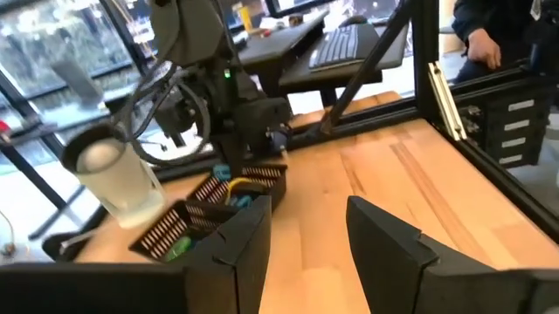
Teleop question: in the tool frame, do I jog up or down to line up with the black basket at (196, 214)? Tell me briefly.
Move the gripper down.

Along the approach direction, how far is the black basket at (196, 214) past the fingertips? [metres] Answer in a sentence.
Along the gripper's pointing direction, the black basket at (196, 214) lies ahead of the fingertips by 0.326 m.

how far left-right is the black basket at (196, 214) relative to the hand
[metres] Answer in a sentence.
The lateral offset of the black basket at (196, 214) from the gripper fingertips is 0.157 m to the left.

